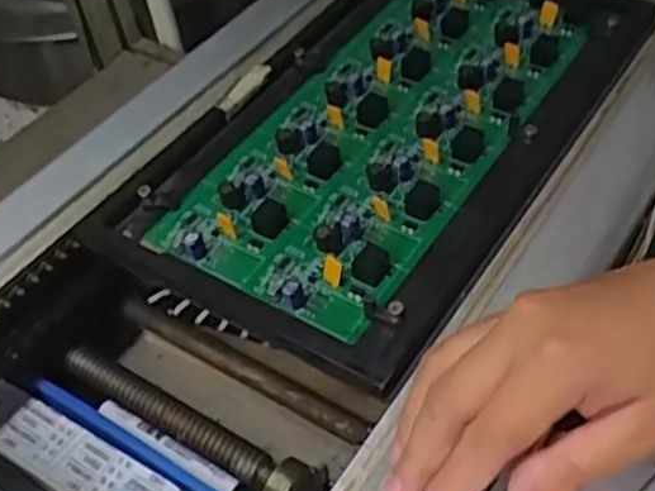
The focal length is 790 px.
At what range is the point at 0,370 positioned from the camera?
0.415 m

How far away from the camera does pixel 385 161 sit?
0.438m

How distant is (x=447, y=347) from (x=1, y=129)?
0.919 m

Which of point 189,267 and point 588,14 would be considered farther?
point 588,14

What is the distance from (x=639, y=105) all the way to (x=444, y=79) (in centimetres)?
12.2

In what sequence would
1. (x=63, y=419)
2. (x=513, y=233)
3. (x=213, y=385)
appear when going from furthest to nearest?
(x=213, y=385), (x=63, y=419), (x=513, y=233)

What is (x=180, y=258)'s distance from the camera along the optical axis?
1.342 feet

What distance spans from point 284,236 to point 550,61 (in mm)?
213

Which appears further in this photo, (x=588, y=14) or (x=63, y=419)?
(x=588, y=14)

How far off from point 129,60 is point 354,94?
33.6 centimetres

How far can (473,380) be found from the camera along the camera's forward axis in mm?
268

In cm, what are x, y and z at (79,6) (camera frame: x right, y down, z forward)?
(-22.9, -22.0, 73.9)

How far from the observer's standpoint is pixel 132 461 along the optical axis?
411 mm

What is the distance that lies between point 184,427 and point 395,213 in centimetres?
16.0

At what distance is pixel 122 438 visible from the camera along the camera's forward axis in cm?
42.3

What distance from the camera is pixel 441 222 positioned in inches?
15.96

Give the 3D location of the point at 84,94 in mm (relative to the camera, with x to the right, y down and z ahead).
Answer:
(-219, -136, 720)

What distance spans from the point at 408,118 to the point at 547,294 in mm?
218

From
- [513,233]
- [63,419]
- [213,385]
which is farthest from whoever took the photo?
[213,385]

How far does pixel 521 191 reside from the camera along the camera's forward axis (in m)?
0.416

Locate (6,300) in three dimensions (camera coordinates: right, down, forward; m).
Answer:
(-0.163, 0.028, 0.407)

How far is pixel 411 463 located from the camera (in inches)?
11.00

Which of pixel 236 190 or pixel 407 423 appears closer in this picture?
pixel 407 423
